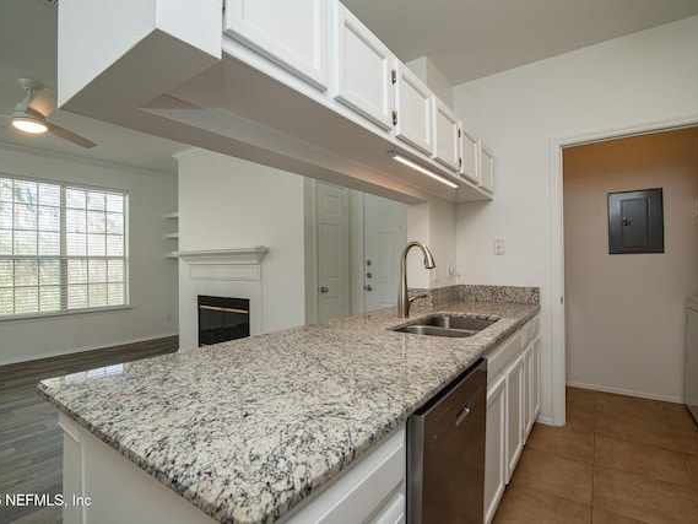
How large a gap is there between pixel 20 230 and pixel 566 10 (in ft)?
19.9

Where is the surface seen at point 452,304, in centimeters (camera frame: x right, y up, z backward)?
(75, -31, -255)

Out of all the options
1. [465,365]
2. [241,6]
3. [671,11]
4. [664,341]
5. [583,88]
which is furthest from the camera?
[664,341]

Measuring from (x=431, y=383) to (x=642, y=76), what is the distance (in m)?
2.62

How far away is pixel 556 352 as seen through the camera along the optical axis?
100 inches

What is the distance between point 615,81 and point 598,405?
2.44 m

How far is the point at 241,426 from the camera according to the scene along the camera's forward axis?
684mm

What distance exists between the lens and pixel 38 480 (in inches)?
78.6

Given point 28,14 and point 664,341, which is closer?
point 28,14

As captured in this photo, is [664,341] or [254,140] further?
[664,341]

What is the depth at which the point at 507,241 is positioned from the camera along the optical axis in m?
2.71

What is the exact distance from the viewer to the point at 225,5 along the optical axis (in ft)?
2.56

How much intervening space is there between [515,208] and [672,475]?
1.82 metres

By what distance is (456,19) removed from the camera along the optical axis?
2.07 m

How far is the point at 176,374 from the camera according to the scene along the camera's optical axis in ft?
3.33

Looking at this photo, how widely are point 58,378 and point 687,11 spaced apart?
11.6 ft

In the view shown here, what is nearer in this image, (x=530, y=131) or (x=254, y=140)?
(x=254, y=140)

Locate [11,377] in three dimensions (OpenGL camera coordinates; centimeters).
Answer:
(-368, -126, -383)

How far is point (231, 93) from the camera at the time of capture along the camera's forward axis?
3.24ft

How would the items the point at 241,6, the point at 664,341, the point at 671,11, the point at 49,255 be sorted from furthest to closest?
the point at 49,255
the point at 664,341
the point at 671,11
the point at 241,6

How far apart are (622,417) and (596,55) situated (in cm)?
261

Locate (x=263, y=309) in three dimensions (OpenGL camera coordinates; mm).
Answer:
(-907, -506, -3709)

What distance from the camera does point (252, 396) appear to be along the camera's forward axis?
84 cm
